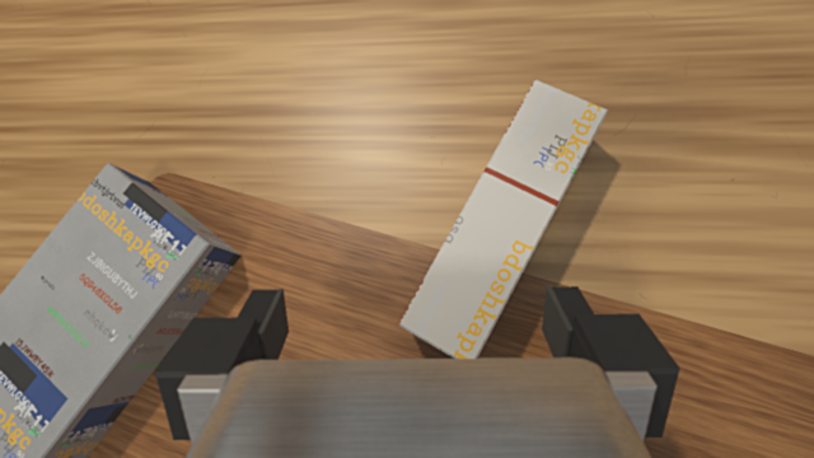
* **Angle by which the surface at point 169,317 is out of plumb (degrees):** 0
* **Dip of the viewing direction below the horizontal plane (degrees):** 75
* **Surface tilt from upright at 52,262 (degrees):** 90
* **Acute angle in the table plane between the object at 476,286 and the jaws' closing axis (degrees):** 60
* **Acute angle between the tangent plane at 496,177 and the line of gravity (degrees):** 90
